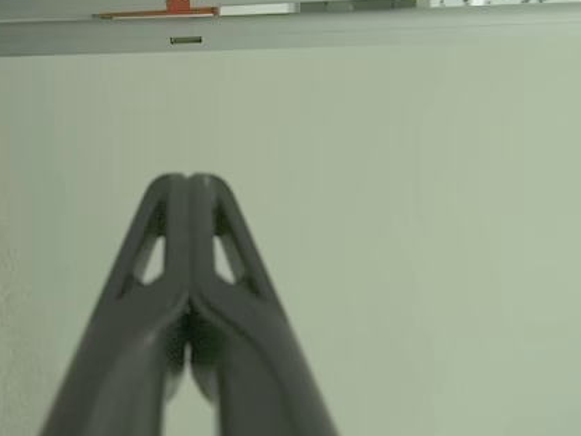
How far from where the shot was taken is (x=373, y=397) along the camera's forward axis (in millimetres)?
1154

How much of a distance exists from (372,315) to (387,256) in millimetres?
111

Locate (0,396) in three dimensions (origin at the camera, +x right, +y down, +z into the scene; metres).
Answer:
(-0.178, 0.111, 0.411)

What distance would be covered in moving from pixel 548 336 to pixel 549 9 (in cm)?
51.7

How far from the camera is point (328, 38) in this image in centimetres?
76.5

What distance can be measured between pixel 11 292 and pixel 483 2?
0.58m

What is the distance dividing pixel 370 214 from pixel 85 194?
1.217ft

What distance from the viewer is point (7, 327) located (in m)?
0.43

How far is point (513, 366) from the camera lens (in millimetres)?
1127

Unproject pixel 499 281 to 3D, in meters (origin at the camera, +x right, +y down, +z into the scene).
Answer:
(0.286, 0.084, 1.020)

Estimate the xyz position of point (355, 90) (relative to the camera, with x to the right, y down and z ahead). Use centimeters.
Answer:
(7.6, -15.0, 81.0)

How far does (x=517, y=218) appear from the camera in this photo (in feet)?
3.13

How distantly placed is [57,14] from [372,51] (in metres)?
0.35

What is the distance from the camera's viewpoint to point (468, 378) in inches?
44.79

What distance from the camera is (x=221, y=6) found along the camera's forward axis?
2.379 ft

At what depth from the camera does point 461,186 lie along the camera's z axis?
35.92 inches

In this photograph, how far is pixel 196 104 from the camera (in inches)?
31.26

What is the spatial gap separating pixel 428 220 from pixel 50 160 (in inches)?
19.43
